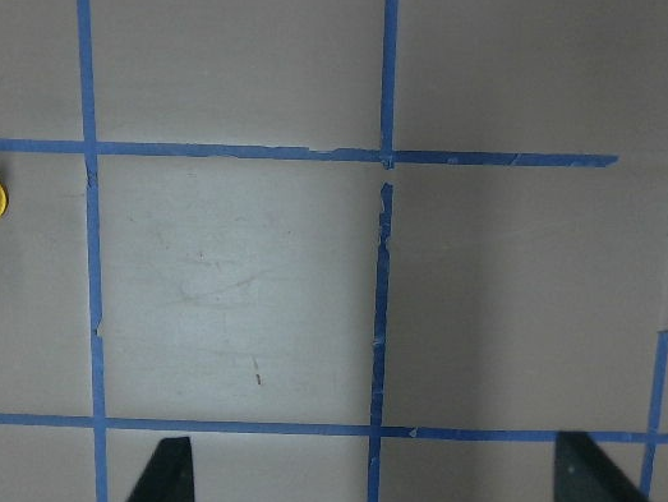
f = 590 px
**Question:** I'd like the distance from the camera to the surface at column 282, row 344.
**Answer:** 20.0 inches

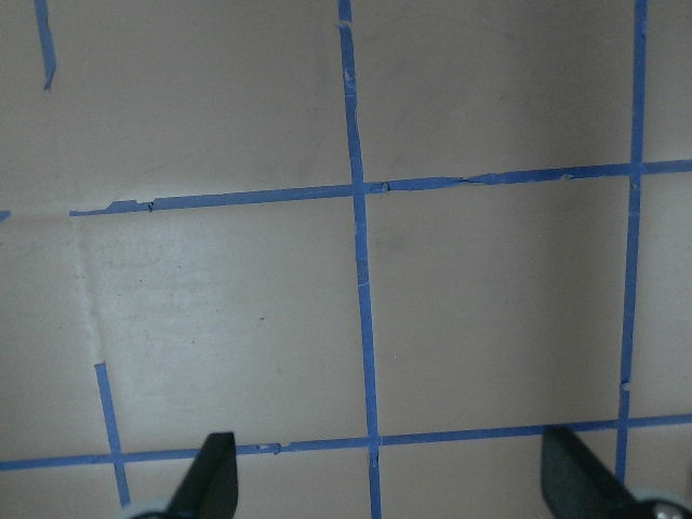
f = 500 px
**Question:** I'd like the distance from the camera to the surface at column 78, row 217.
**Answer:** 17.2 inches

